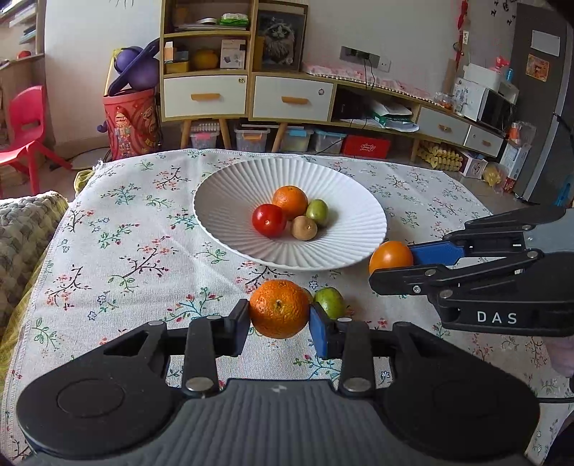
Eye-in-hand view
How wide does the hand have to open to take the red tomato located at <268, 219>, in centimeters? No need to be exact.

My estimate is 4 centimeters.

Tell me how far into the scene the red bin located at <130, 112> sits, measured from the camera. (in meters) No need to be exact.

Depth: 0.93 meters.

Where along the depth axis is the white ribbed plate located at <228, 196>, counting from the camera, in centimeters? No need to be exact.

I'd estimate 30 centimeters.

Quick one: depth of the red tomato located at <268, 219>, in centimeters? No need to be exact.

The depth is 27 centimeters.

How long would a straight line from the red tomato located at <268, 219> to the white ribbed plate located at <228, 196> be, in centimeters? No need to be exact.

Close to 7 centimeters.

